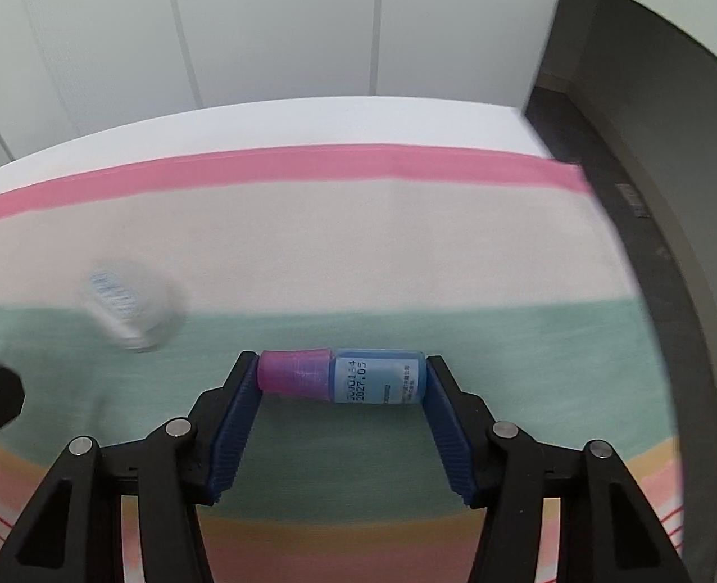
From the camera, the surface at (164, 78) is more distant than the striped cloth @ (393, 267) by 52 cm.
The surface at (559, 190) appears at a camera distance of 20 cm.
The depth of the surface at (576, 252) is 17 cm.
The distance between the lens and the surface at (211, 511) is 10 cm.
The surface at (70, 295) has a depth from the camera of 14 cm.
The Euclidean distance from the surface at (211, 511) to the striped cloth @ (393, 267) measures 13 cm.
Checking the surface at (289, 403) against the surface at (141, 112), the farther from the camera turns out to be the surface at (141, 112).
